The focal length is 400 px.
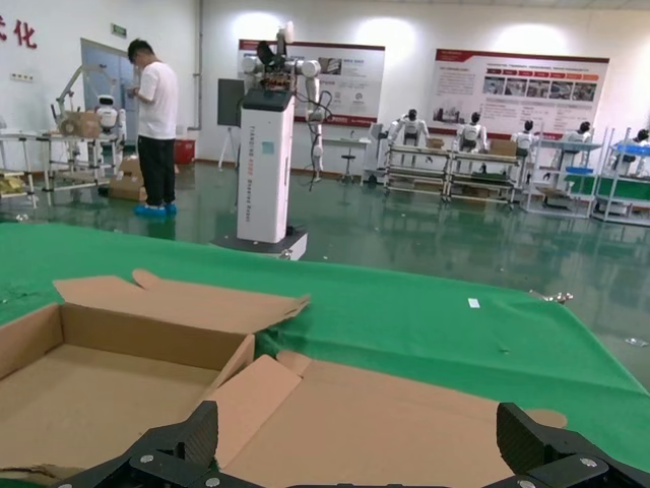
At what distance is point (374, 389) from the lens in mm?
441

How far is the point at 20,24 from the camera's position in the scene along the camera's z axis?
4.523 meters

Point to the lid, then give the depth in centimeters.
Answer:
(406, 427), 38.5 centimeters

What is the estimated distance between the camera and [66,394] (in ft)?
1.306

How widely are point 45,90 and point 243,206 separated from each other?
4.045 m

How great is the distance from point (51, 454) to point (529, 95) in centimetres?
690.5

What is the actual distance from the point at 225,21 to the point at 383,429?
24.556 feet

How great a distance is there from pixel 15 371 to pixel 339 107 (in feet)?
21.458

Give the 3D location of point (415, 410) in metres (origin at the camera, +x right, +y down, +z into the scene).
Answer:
(0.092, 0.170, 0.412)

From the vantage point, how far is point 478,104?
609.1 centimetres

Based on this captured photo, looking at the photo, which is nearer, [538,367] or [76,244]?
[538,367]

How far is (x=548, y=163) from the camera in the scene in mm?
5691

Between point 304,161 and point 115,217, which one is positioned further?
point 304,161

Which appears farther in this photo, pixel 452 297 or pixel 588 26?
pixel 588 26

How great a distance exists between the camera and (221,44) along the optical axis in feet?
21.697

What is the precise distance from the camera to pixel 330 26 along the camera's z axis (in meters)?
6.193

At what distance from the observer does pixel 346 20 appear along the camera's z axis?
6151 millimetres

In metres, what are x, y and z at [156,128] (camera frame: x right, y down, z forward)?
(-1.616, -1.118, 3.755)
